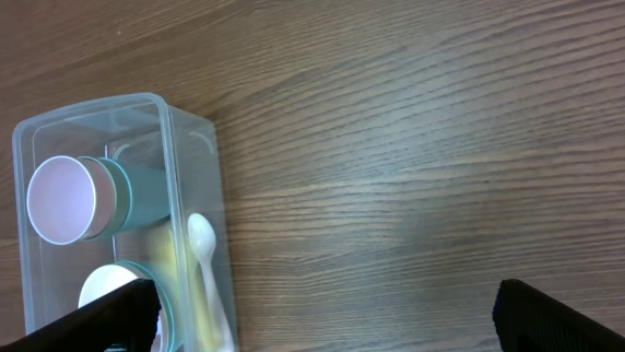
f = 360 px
<question>Which object lies further away from the lens, pixel x=129, y=221 or pixel x=136, y=133?</question>
<answer>pixel x=136, y=133</answer>
<question>Checking: how far is pixel x=367, y=175 from my camera right now? Report lengths in cm.</question>
<answer>35.2 centimeters</answer>
<question>camera to pixel x=228, y=207 distance pls
Report lengths in cm.</question>
<answer>39.9 centimeters</answer>
<question>depth of pixel x=114, y=32
Report lengths in cm.</question>
<answer>44.8 centimeters</answer>
<question>Length of the straight line joining pixel x=14, y=233 and pixel x=367, y=175? Report lengths in cm.</question>
<answer>49.7 centimeters</answer>
<question>Depth to pixel x=93, y=2, please. Report lengths in cm.</question>
<answer>45.9 centimeters</answer>
